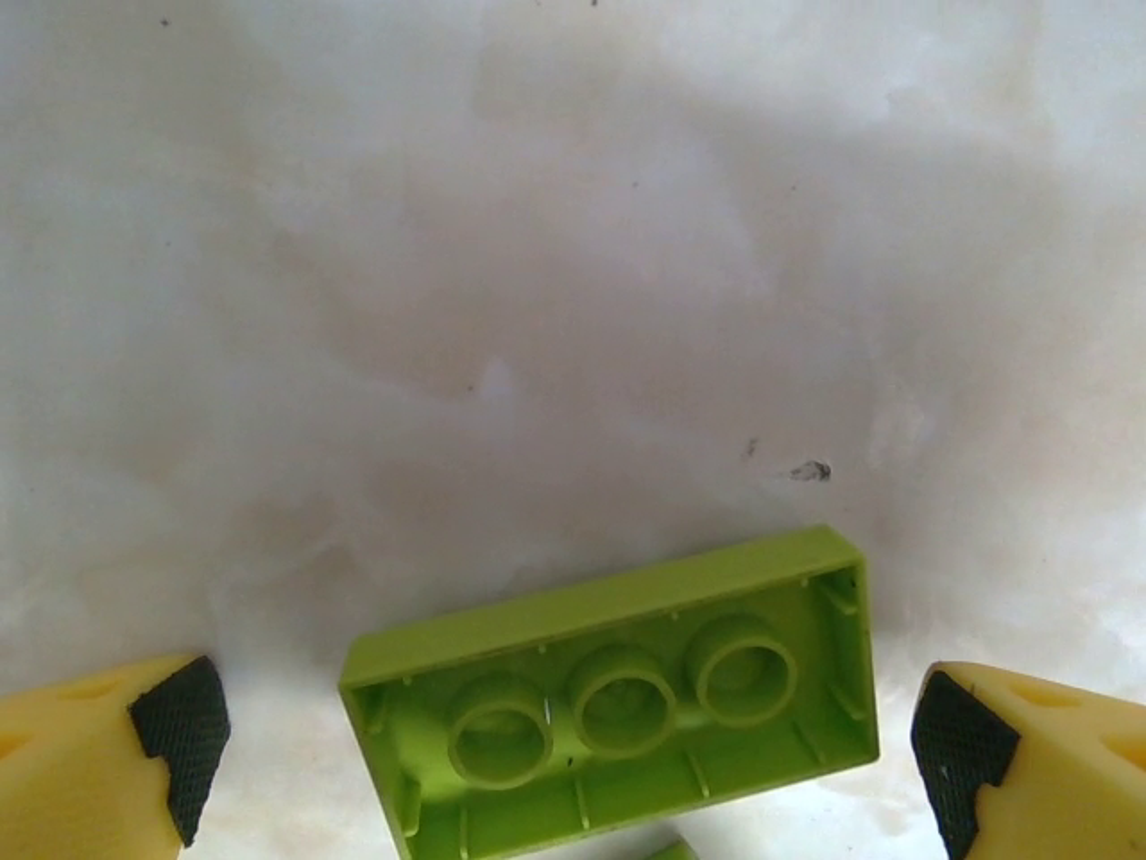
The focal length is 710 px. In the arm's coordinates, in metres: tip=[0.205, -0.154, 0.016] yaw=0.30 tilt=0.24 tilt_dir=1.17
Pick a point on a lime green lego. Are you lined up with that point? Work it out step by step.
Lime green lego: at (618, 690)
Where the gripper would land: (567, 693)
Error right in the image: about 0.007 m
Error up in the image: about 0.000 m
Image right, in the arm's axes = (cos(yaw), sin(yaw)) = (cos(0.30), sin(0.30)) = (0.955, 0.296)
Image up, in the arm's axes = (-sin(yaw), cos(yaw)) = (-0.296, 0.955)
Move = error right * image right + error up * image up = 0.007 * (0.955, 0.296) + 0.000 * (-0.296, 0.955) = (0.007, 0.002) m
Goal = tip + move = (0.205, -0.154) + (0.007, 0.002) = (0.212, -0.152) m
Distance to move = sqrt(0.007^2 + 0.002^2) = 0.007 m
Lined up (within 0.02 m)? 0.007 < 0.02, so yes
